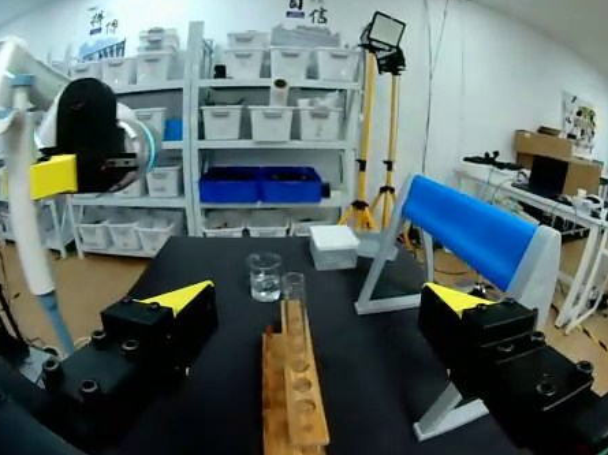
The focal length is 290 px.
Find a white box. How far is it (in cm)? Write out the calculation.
Position in the image: (269, 119)
Endpoints: (252, 123), (291, 123)
Apparent size = 291 - 252 = 39 px
Real size ≈ 25.7 cm
Distance = focal length × real size / apparent size = 290 × 25.7 / 39 = 191.1 cm
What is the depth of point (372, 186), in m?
2.609
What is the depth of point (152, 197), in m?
1.908
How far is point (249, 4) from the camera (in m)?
2.118
